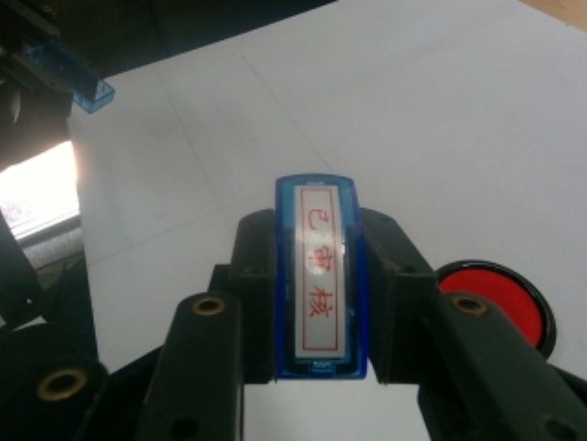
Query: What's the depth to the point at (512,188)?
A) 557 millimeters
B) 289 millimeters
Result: B
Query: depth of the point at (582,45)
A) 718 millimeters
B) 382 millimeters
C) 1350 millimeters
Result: B
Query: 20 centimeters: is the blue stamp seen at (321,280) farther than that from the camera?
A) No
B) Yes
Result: A
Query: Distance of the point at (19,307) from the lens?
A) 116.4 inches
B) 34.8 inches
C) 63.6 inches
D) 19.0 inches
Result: D
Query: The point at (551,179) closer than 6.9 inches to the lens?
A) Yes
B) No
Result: B
